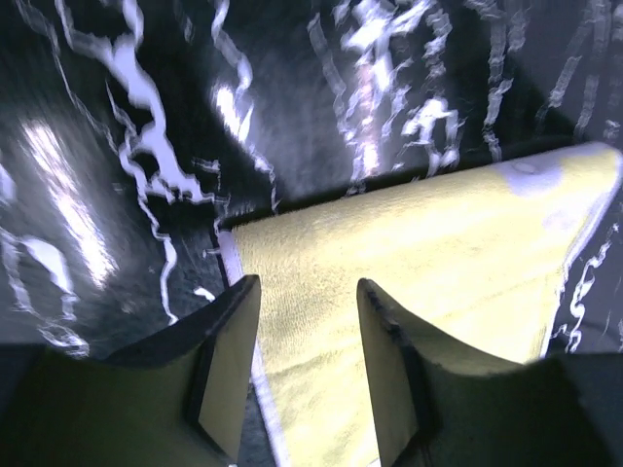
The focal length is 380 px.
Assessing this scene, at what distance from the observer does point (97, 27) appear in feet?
0.403

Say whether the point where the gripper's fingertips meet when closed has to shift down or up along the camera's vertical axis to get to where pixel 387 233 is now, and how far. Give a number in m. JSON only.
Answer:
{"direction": "up", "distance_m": 0.021}

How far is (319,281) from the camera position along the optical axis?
199 millimetres

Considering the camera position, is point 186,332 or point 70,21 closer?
point 186,332

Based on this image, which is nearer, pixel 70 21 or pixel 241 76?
pixel 70 21

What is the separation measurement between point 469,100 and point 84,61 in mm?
173

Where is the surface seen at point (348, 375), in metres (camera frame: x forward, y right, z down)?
(0.242, 0.022, 0.088)

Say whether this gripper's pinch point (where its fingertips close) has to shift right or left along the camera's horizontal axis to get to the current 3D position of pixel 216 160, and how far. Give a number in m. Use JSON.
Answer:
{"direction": "left", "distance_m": 0.038}

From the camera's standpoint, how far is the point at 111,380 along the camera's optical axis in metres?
0.045

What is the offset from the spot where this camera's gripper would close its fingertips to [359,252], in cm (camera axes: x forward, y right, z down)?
(5.0, 2.6, -1.1)

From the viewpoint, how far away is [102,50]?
126 millimetres

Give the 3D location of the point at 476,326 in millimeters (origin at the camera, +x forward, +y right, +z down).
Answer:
(277, 120, 66)

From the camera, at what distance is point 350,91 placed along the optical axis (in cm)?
16.8

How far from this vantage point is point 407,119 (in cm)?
18.5

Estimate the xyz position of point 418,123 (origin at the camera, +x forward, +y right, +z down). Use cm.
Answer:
(18.9, 5.2, -5.7)

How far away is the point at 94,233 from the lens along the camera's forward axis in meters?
0.150

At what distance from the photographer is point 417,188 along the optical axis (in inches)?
7.87

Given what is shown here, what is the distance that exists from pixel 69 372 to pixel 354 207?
0.160 m

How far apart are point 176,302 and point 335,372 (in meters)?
0.110

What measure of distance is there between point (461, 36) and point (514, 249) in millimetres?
142

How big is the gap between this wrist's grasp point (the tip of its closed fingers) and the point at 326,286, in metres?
0.054

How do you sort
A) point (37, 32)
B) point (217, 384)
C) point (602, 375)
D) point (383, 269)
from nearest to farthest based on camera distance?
point (602, 375)
point (217, 384)
point (37, 32)
point (383, 269)

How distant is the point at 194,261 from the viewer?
17.3cm

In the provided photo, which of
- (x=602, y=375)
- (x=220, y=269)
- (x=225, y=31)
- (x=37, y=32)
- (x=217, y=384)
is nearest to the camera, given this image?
(x=602, y=375)

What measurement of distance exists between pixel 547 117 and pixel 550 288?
0.457 feet

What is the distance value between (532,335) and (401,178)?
21.2cm
